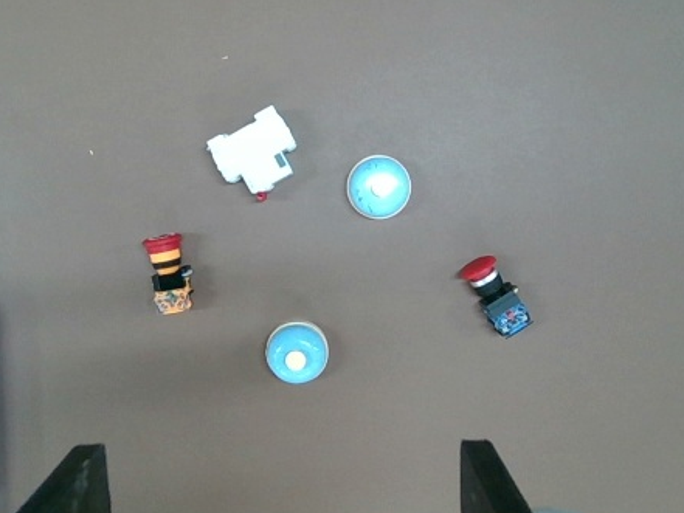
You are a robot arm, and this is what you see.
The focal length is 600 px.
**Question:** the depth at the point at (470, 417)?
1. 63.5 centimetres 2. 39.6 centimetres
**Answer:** 1.

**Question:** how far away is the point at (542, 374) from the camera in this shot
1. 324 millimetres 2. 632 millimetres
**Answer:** 2.

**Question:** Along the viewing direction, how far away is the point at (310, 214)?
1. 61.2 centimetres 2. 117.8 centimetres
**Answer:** 1.

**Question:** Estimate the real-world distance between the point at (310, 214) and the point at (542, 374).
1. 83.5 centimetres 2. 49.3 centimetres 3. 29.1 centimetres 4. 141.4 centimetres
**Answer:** 3.

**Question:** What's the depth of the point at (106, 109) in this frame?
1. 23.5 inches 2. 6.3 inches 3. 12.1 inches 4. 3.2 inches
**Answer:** 1.

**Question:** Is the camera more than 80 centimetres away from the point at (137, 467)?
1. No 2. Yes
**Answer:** 1.

